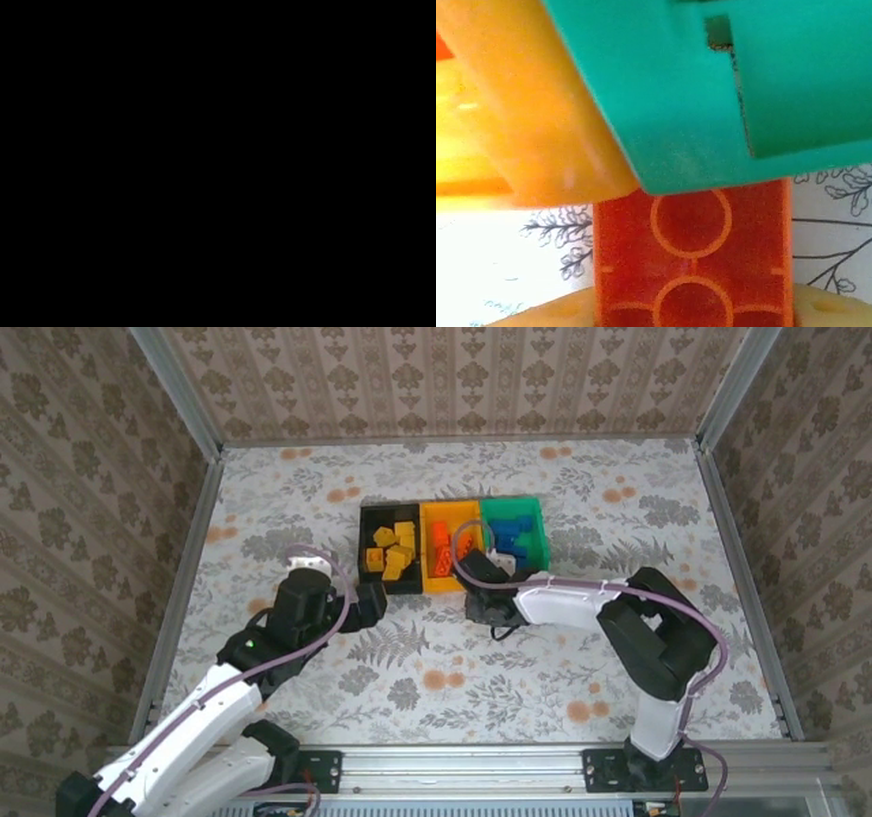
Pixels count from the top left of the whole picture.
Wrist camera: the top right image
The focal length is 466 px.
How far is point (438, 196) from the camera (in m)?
0.07
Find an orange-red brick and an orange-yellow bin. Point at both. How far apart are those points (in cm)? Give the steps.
Orange-red brick: pixel (694, 286), depth: about 8.0 cm
Orange-yellow bin: pixel (487, 58), depth: about 4.6 cm
Difference in the image plane: about 4.0 cm
Depth difference = 8.0 - 4.6 = 3.4 cm
Straight-line distance = sqrt(difference in the image plane^2 + depth difference^2) = sqrt(4.0^2 + 3.4^2) = 5.2 cm
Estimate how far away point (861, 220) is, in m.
0.09
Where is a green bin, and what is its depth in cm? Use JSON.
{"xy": [842, 58], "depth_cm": 4.8}
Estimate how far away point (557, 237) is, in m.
0.10
